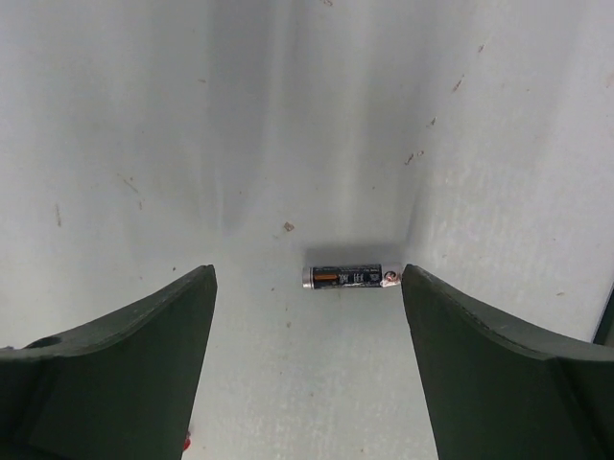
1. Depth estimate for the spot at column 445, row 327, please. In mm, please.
103 millimeters
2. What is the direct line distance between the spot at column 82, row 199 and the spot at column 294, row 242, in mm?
97 millimeters
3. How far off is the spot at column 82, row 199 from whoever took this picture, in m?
0.167 meters
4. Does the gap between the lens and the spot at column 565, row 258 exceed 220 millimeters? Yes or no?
No
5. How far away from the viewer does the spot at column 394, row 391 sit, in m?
0.180 meters
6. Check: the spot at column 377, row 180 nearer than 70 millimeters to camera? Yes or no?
No
